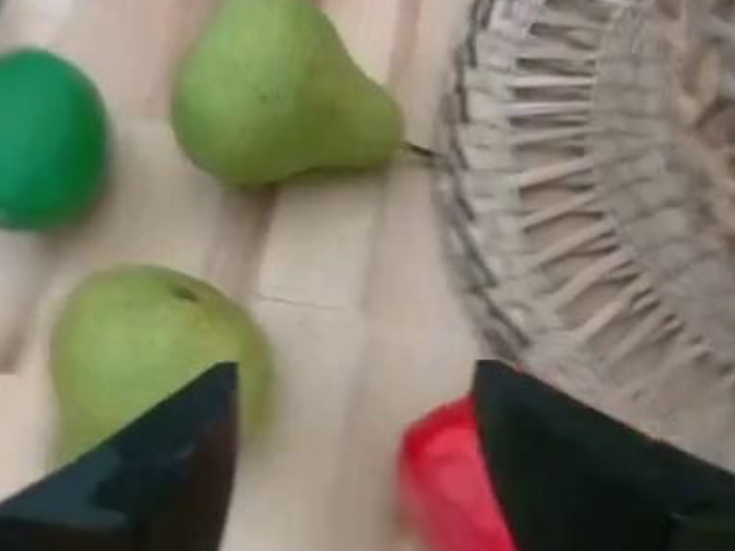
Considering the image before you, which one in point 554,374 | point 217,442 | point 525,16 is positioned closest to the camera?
point 217,442

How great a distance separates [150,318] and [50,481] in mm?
131

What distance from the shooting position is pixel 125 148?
28.6 centimetres

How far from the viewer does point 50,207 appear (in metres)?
0.233

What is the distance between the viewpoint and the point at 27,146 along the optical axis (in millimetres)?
225

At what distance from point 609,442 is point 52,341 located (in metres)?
0.175

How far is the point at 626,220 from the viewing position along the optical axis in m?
0.262

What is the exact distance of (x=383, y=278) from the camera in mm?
261

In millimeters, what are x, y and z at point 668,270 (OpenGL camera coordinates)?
(115, 2, -253)

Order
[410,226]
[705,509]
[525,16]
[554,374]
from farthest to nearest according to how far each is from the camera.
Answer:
[525,16]
[410,226]
[554,374]
[705,509]

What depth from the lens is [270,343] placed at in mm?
251

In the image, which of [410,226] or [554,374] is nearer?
[554,374]

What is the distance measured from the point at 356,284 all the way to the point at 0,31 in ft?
0.793

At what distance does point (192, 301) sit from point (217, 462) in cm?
12.3

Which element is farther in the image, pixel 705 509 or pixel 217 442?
pixel 217 442

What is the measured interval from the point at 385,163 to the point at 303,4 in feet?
0.252

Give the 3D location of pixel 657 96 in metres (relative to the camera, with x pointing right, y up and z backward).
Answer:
(0.123, 0.077, -0.282)

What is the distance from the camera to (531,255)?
25.8 cm

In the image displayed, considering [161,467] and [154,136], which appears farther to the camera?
[154,136]

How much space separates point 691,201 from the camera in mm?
263

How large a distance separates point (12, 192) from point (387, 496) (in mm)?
182

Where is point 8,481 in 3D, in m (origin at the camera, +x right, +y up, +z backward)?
(-0.143, -0.082, -0.232)

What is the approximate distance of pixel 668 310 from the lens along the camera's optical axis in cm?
24.8
